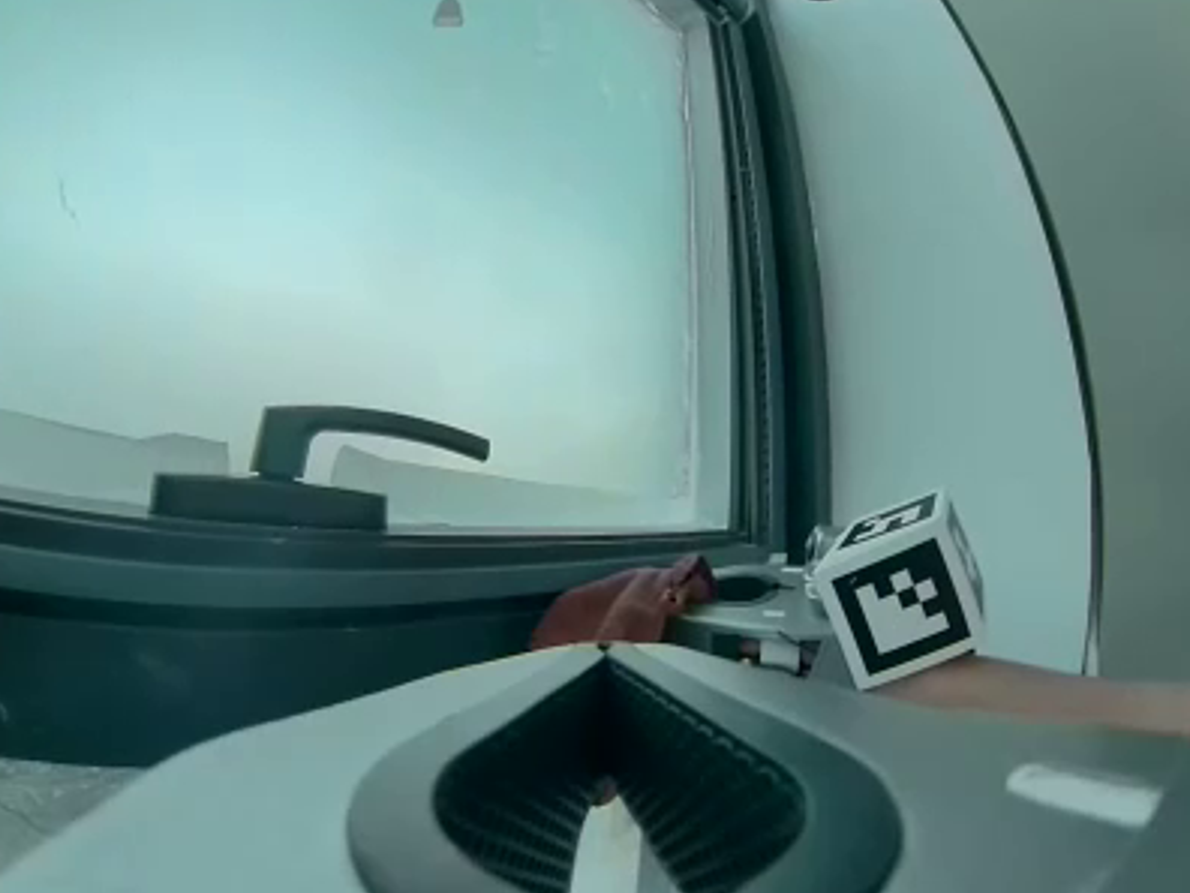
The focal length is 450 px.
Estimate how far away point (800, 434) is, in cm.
45.4
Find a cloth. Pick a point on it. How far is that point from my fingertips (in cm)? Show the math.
Where the fingertips would meet: pixel (624, 643), depth ≈ 11.0 cm
Cloth: pixel (623, 608), depth ≈ 24.8 cm
Ahead = object depth - fingertip depth = 24.8 - 11.0 = 13.8 cm
Right of the fingertips ≈ 0.9 cm
Down from the fingertips ≈ 4.6 cm
Distance = √(ahead² + right² + down²) = √(13.8² + 0.9² + 4.6²) = 14.6 cm
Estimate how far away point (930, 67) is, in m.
0.416
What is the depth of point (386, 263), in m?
0.276
